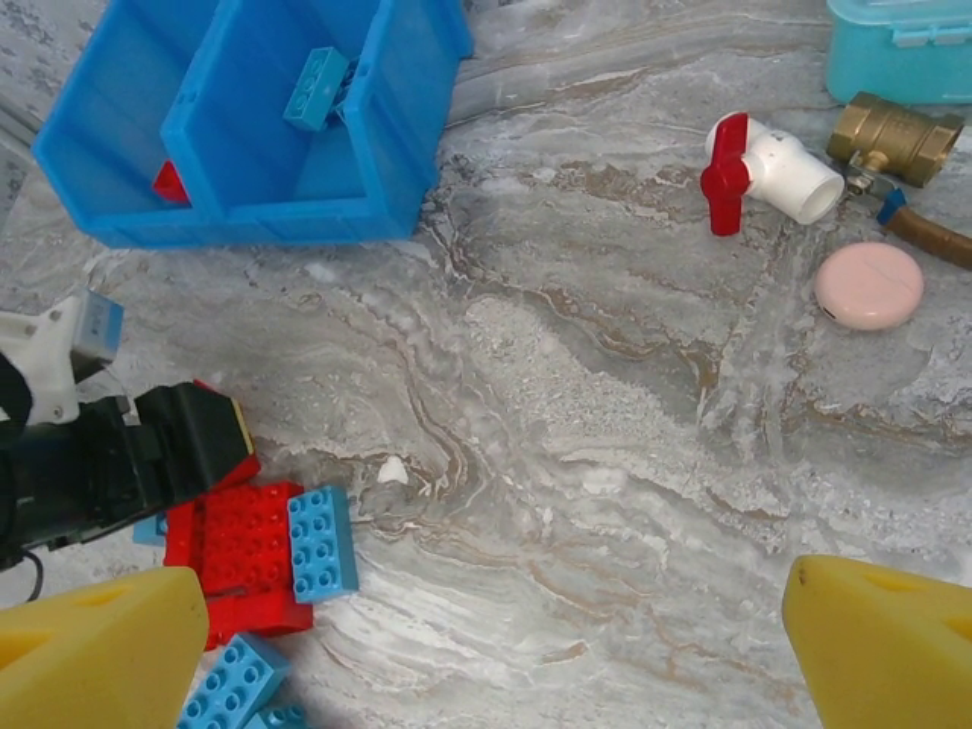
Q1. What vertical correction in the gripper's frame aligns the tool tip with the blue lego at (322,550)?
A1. down by 18 centimetres

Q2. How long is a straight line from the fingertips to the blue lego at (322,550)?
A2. around 28 centimetres

